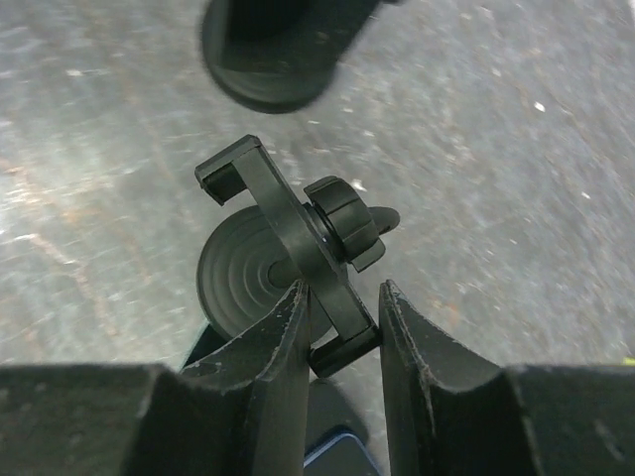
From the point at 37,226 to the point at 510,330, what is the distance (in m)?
0.386

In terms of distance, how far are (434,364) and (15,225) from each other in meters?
0.331

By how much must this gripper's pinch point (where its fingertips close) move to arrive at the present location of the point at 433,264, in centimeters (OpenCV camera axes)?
(9.1, 0.6, 21.7)

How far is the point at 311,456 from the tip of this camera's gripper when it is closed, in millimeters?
221

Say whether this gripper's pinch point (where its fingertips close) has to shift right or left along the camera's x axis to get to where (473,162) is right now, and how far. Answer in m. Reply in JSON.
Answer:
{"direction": "right", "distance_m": 0.133}

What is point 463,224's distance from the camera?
37.4 centimetres

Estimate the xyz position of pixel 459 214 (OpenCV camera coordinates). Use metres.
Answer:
(0.128, -0.021, 0.374)

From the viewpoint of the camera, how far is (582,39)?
1.361ft

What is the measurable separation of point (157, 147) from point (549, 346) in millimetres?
379

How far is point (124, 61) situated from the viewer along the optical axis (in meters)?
0.334

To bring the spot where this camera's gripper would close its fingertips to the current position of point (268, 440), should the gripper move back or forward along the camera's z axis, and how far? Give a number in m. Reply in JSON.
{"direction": "back", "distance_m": 0.085}

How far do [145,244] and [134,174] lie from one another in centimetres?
5.3

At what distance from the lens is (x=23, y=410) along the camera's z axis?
34 mm

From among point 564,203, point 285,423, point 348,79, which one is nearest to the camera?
point 285,423

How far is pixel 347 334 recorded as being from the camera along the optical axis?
12.4 cm

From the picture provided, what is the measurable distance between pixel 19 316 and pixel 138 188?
0.384 feet

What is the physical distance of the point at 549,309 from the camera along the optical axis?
15.09 inches

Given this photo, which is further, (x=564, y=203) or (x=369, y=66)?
(x=564, y=203)

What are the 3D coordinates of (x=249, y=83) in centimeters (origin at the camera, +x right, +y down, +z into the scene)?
(-5.2, -12.0, 33.7)

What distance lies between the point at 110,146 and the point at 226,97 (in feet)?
0.306

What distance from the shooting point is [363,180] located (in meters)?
0.361

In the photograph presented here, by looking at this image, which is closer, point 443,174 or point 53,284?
point 53,284

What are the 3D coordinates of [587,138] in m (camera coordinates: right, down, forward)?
(0.271, -0.100, 0.406)

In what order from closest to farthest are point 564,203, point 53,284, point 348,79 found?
1. point 53,284
2. point 348,79
3. point 564,203

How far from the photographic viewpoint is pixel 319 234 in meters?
0.132

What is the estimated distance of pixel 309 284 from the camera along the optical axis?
127 millimetres

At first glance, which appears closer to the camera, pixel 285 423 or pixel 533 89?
pixel 285 423
